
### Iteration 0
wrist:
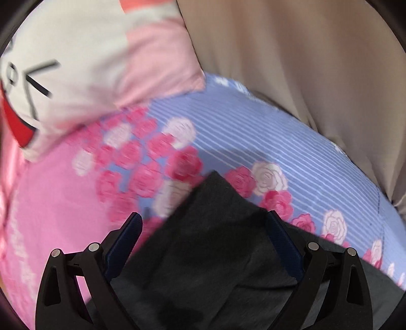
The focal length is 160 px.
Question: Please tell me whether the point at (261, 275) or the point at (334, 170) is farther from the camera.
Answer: the point at (334, 170)

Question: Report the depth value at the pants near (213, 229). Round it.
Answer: 0.12 metres

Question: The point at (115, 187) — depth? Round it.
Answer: 0.14 metres


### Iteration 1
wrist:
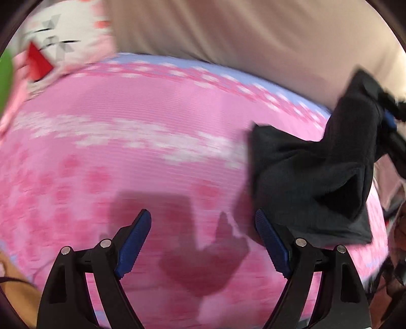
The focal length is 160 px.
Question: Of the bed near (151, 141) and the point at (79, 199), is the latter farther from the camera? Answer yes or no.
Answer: no

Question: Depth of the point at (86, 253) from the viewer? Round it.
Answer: 0.06 metres

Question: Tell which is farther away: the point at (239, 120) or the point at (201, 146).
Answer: the point at (239, 120)


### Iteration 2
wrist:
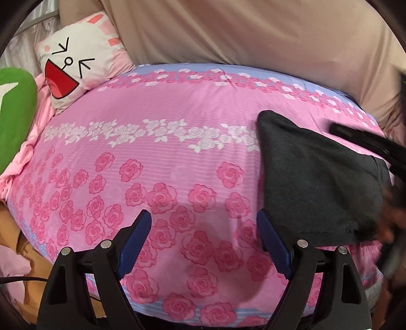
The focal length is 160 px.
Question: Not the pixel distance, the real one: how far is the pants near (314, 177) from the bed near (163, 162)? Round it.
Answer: 0.22 metres

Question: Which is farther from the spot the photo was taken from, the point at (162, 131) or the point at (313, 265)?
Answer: the point at (162, 131)

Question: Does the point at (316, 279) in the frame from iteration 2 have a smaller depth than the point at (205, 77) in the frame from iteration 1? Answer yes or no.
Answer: yes

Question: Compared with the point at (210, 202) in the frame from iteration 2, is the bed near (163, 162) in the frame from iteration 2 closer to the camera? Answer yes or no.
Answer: no

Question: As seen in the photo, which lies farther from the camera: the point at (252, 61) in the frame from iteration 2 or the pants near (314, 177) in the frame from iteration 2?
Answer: the point at (252, 61) in the frame from iteration 2

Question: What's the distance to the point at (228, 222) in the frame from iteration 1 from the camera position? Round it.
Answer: 0.17 metres

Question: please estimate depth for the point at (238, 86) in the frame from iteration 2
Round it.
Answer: 0.37 metres

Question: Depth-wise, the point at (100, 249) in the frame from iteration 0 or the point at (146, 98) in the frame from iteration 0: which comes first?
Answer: the point at (100, 249) in the frame from iteration 0

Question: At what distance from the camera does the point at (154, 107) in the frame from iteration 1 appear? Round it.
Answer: 0.26 metres

